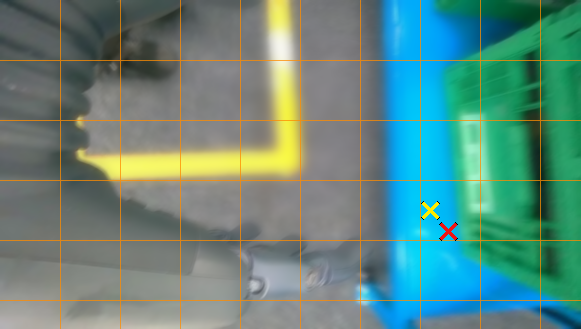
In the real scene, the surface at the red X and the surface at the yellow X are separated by 42 millimeters, point to point.
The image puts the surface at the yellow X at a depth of 443 millimeters.
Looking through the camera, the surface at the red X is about 443 millimeters away.
